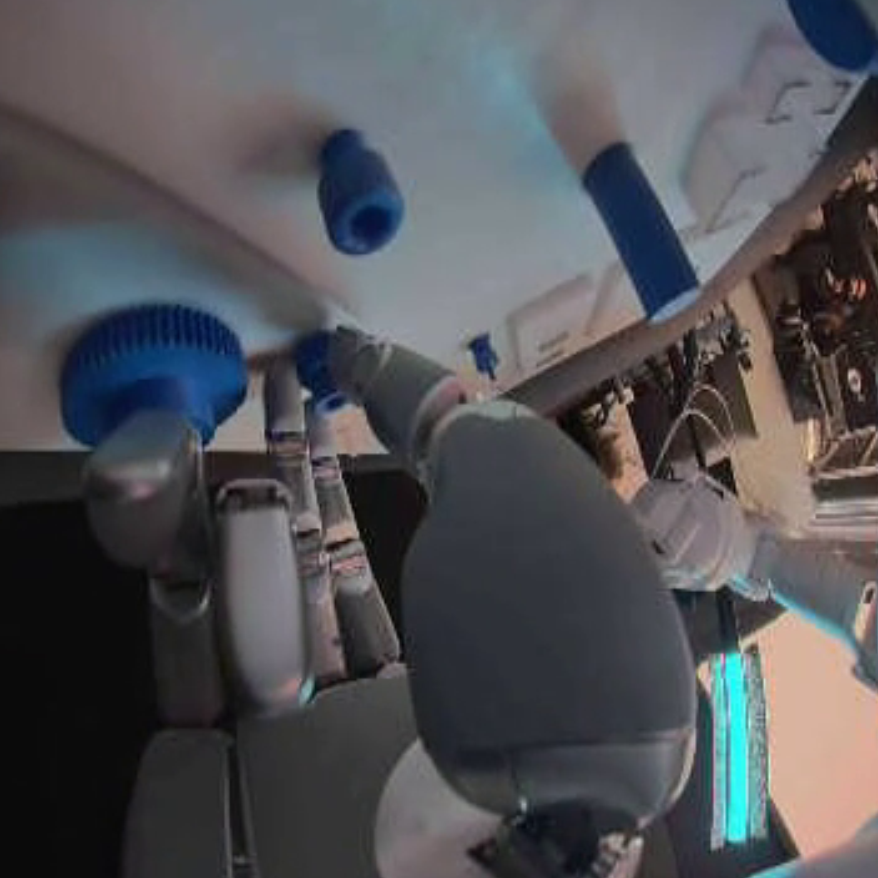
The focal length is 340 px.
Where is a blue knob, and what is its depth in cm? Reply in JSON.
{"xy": [357, 190], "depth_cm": 4.9}
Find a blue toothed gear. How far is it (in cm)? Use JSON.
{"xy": [155, 370], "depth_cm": 7.7}
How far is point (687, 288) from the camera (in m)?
0.06
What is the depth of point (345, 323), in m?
0.12
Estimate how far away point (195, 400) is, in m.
0.09
